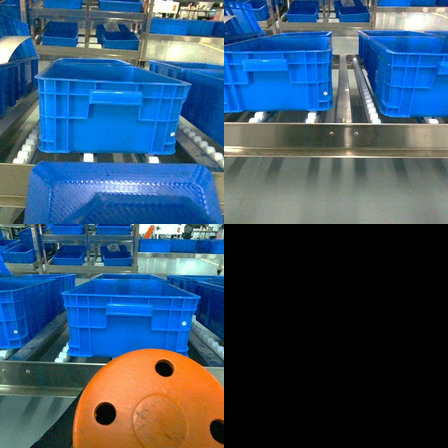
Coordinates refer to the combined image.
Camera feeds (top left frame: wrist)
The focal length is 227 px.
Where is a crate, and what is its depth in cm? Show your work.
Location: (110, 109)
Edges: (39, 105), (181, 107)
Size in pixels = sqrt((181 - 39)^2 + (107 - 105)^2) = 142 px
True size ≈ 29.3 cm
Distance = focal length * true size / size in pixels = 227 * 29.3 / 142 = 46.8 cm
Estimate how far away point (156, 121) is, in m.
0.470
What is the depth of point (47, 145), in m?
0.484
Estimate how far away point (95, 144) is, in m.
0.493
